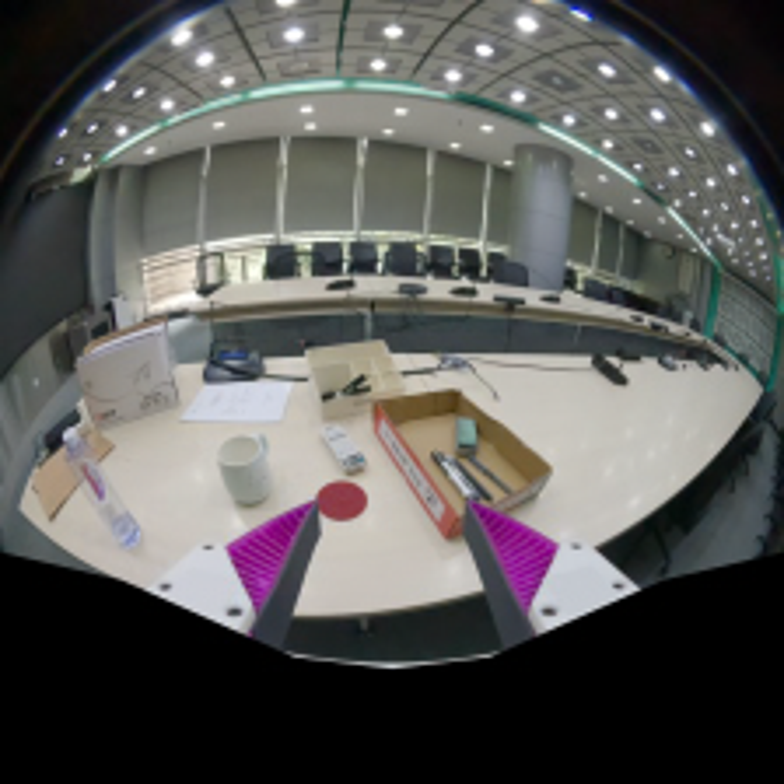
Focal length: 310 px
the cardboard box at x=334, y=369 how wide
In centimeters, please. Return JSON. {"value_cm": 22.3}
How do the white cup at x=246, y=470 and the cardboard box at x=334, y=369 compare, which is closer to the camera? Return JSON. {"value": "white cup"}
